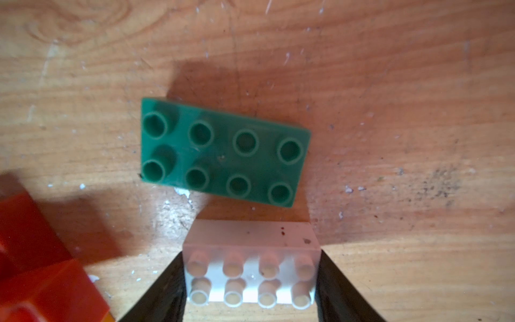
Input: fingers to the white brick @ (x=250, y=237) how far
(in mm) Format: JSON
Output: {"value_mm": 16}
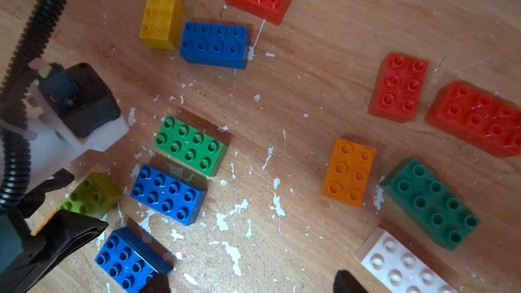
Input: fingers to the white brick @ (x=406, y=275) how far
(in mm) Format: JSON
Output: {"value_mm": 150}
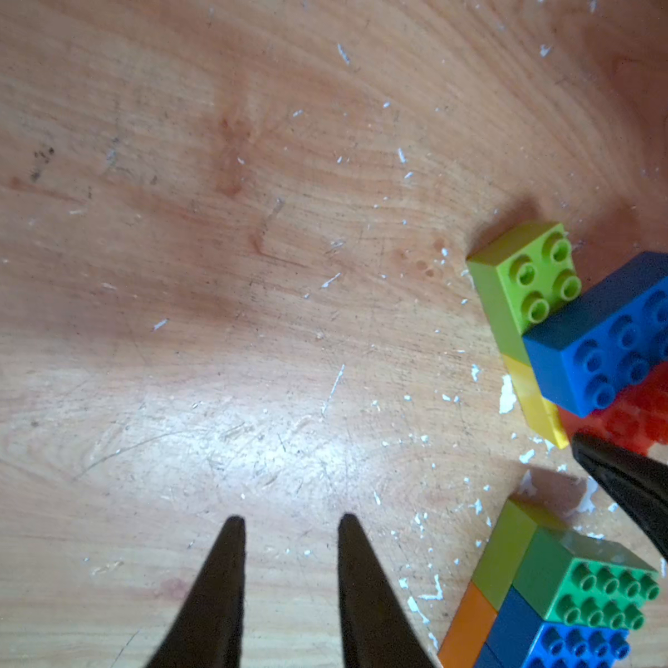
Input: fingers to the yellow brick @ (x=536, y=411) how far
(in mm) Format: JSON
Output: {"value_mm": 144}
